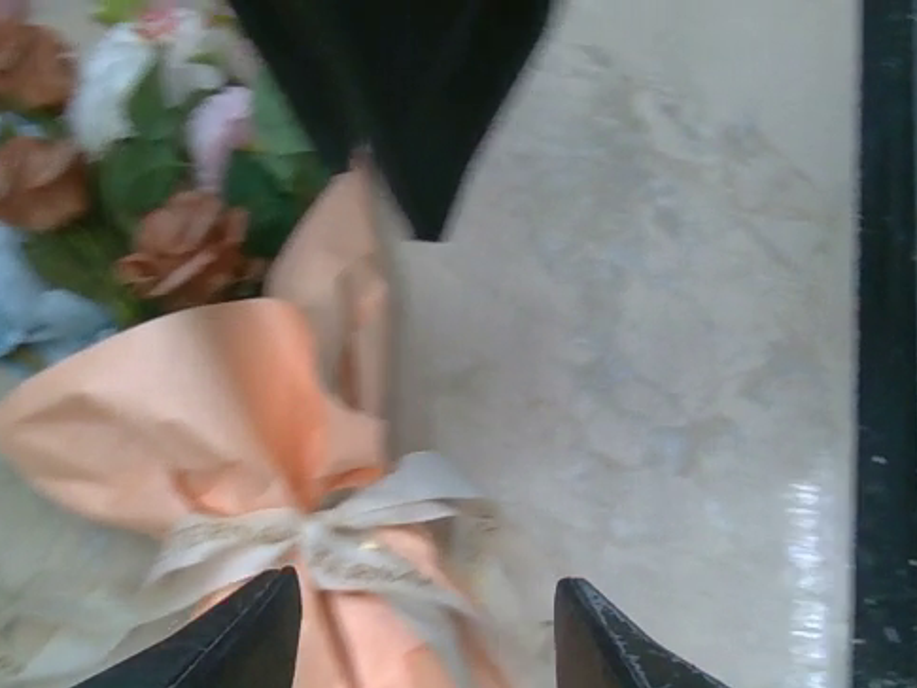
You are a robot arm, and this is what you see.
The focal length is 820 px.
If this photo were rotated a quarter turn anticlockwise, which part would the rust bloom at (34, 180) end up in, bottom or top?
bottom
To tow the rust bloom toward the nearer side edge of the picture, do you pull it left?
yes
